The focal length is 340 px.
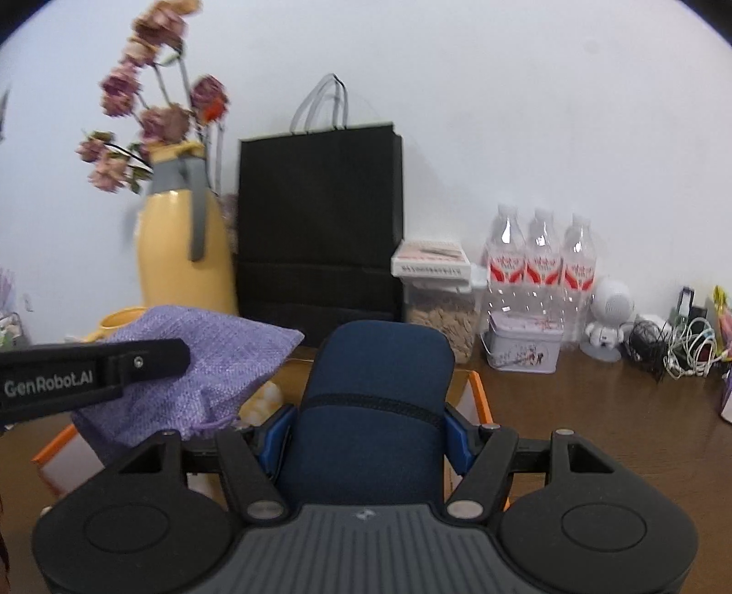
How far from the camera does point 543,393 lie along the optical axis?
1.286 feet

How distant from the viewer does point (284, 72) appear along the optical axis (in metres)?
0.473

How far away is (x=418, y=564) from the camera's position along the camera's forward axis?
0.043 metres

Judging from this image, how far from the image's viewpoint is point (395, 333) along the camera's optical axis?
0.155 m

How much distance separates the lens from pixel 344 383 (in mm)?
131

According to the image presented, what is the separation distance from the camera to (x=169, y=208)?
35.4 cm

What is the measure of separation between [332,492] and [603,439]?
34.6 cm

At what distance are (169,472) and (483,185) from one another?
0.550 meters

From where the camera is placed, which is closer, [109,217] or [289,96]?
[289,96]

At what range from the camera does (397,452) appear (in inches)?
4.22

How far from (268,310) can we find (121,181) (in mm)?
343

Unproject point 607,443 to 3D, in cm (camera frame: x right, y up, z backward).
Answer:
(26.4, -12.6, -29.0)

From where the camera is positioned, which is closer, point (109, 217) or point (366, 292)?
point (366, 292)

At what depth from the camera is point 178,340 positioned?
154 mm

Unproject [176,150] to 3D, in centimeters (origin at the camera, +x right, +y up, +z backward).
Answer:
(-23.7, 22.4, -33.2)

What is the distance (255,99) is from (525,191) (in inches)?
19.96

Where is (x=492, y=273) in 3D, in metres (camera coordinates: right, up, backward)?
(0.190, 0.086, -0.486)

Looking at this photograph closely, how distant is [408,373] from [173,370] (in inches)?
4.53

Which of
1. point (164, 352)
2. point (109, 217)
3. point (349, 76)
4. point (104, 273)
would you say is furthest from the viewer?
point (104, 273)

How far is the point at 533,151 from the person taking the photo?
0.445 metres

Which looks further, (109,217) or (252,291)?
(109,217)

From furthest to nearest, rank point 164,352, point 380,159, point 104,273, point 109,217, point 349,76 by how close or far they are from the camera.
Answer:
point 104,273
point 109,217
point 349,76
point 380,159
point 164,352

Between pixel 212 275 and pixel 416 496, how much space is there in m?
0.392
